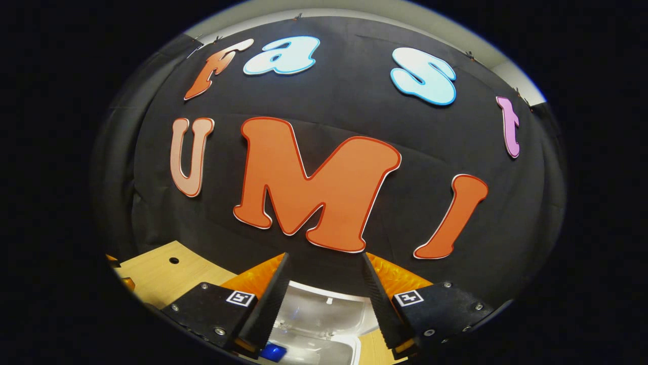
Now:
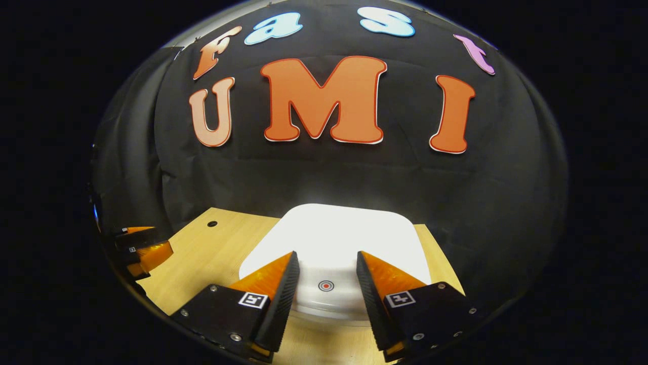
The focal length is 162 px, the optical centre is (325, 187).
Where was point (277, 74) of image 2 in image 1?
[259, 140]
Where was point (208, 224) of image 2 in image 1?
[170, 259]
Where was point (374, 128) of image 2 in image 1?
[357, 239]
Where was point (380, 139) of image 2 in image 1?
[361, 249]
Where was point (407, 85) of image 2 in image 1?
[415, 191]
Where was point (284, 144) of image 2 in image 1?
[254, 228]
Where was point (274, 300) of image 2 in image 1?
on the gripper
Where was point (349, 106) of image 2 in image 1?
[335, 212]
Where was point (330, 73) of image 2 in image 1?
[324, 159]
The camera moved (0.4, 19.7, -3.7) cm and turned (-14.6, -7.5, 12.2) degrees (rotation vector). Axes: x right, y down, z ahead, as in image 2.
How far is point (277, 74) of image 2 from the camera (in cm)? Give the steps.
Same point in image 1: (259, 140)
Lens distortion: too large to triangulate
Depth ~ 33.6 cm
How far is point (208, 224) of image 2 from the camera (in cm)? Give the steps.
Same point in image 1: (170, 259)
Lens distortion: too large to triangulate
Depth ~ 61.0 cm
